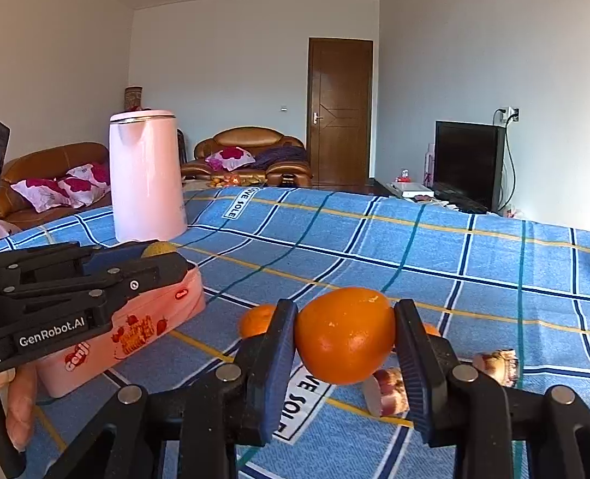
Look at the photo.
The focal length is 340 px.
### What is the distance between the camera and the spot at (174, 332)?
about 303 mm

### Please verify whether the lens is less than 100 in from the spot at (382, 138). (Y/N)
N

